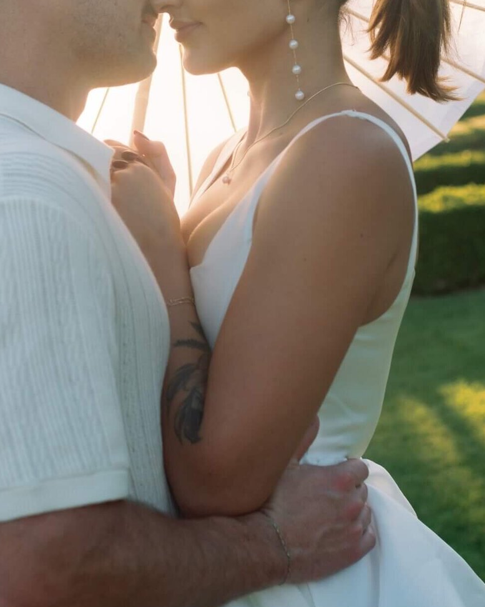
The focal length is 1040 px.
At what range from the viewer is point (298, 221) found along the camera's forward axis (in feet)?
5.94

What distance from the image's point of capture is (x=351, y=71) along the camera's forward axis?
8.98 ft

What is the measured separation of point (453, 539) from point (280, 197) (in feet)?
13.3

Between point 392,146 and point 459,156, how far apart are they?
14.3 meters

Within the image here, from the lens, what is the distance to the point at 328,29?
234 centimetres

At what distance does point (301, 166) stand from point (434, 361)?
6.86 metres

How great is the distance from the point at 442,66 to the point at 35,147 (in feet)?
5.57

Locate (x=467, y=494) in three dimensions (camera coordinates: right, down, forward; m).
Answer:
(1.24, 1.04, 6.06)

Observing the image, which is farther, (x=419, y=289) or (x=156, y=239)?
(x=419, y=289)

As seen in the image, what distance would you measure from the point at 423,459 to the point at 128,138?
4108mm

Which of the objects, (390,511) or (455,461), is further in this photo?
(455,461)

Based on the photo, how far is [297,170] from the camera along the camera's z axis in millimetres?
1895

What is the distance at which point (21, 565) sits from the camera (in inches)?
53.5

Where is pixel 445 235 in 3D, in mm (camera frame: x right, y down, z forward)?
(2070, -710, 10861)

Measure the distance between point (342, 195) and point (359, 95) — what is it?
42 cm

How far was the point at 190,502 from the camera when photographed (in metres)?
1.76

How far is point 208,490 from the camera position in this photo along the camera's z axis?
5.75 feet

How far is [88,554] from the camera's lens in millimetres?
1384

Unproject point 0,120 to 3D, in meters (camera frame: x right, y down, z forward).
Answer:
(-0.38, -0.28, 1.59)

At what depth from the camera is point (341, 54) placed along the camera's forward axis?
2.36 meters

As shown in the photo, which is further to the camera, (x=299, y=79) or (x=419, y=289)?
(x=419, y=289)

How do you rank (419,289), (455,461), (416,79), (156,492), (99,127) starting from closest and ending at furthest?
(156,492) → (416,79) → (99,127) → (455,461) → (419,289)

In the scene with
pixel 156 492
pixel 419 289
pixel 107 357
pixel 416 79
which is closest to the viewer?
pixel 107 357
